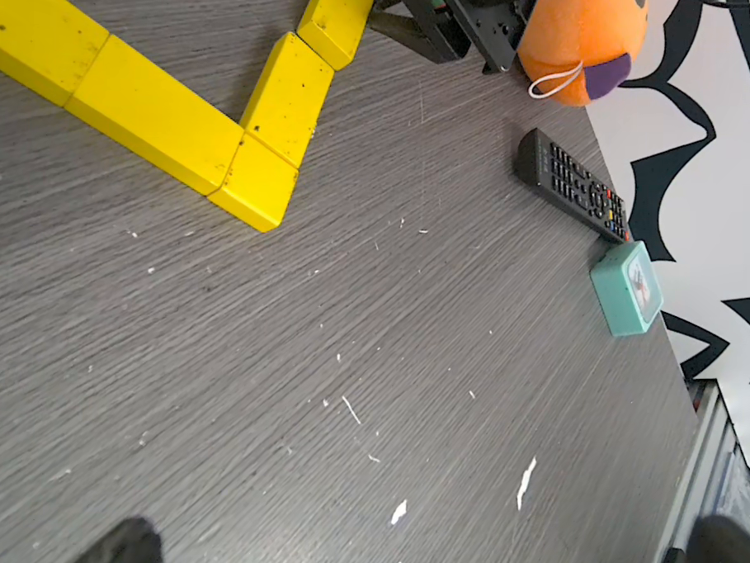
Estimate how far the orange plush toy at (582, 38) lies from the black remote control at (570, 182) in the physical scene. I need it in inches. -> Roughly 4.2 in.
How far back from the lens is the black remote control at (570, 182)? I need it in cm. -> Roughly 44.5 cm.
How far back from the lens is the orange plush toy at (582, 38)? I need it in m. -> Roughly 0.383 m.
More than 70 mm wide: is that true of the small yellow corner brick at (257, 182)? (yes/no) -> No.
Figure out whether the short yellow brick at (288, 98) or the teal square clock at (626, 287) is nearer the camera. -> The short yellow brick.
